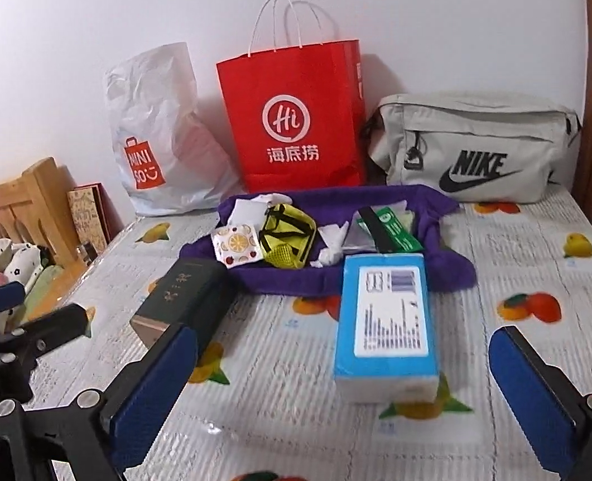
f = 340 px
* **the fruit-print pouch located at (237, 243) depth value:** 0.466 metres.
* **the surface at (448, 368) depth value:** 0.304 metres.
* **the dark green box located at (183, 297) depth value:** 0.376 metres.
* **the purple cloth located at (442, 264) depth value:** 0.379 metres.
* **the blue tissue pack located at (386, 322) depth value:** 0.301 metres.
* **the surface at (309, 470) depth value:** 0.251 metres.
